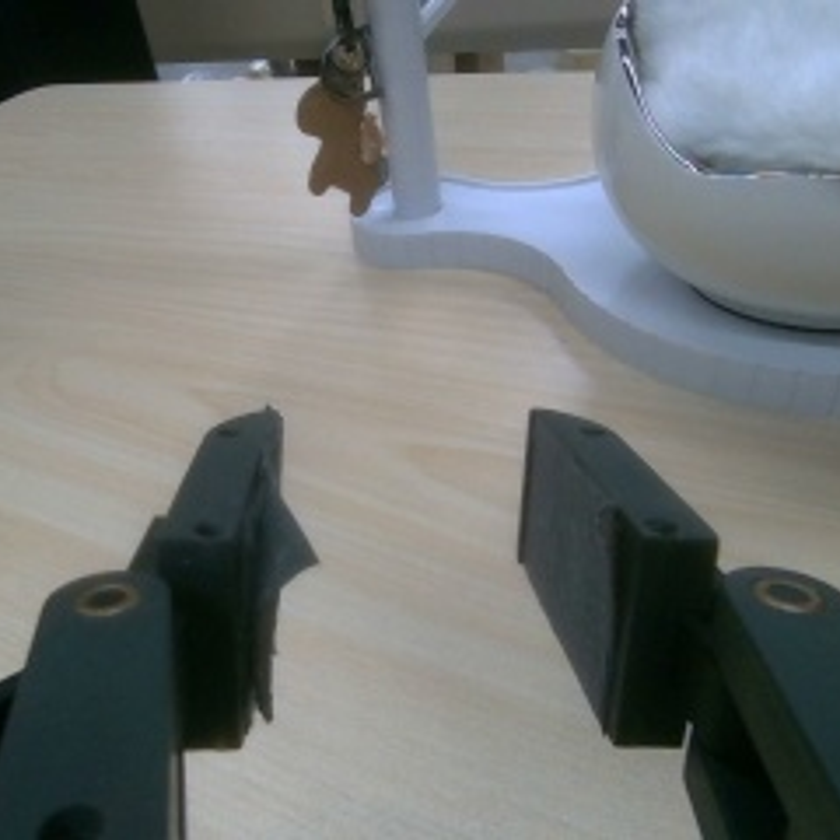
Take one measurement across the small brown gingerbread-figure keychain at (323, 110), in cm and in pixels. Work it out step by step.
Actual size ≈ 2.7 cm
Edges: (297, 113), (367, 106)
Size in the image = √((367 - 297)² + (113 - 106)²) = 70 px
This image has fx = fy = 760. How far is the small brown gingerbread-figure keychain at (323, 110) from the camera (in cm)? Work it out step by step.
Distance from the camera = focal length × actual size / size in the image = 760 × 2.7 / 70 = 29.3 cm
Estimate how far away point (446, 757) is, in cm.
15.5
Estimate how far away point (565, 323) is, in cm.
26.3
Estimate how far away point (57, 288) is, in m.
0.355
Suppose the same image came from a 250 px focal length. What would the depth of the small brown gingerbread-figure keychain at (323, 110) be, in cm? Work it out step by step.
Distance from the camera = focal length × actual size / size in the image = 250 × 2.7 / 70 = 9.6 cm
